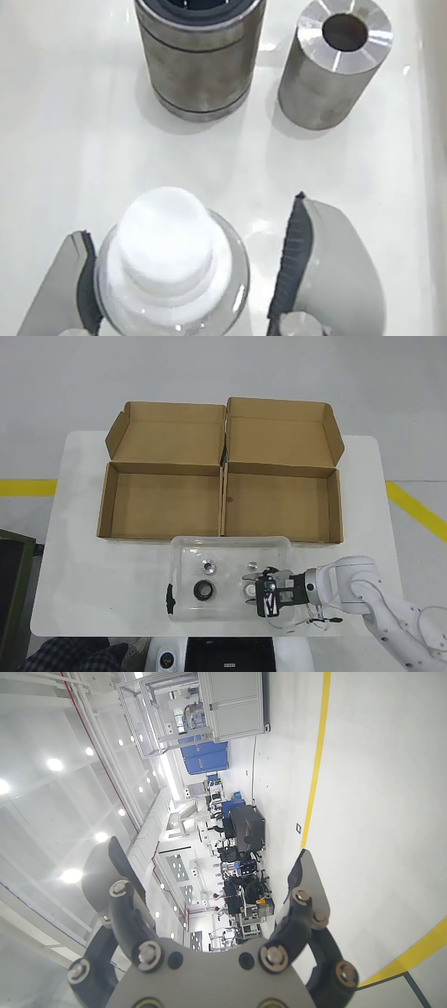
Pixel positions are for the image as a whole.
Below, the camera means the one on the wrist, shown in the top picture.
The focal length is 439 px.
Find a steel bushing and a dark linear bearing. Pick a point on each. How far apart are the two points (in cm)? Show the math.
Steel bushing: at (336, 62), depth ~ 16.9 cm
Dark linear bearing: at (200, 30), depth ~ 15.2 cm
Difference in the image plane ~ 5.4 cm
Depth difference = 16.9 - 15.2 = 1.7 cm
Distance = sqrt(difference in the image plane**2 + depth difference**2) = sqrt(5.4**2 + 1.7**2) = 5.7 cm
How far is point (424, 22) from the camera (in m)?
0.23
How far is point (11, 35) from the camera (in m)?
0.14
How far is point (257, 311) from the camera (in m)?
0.20
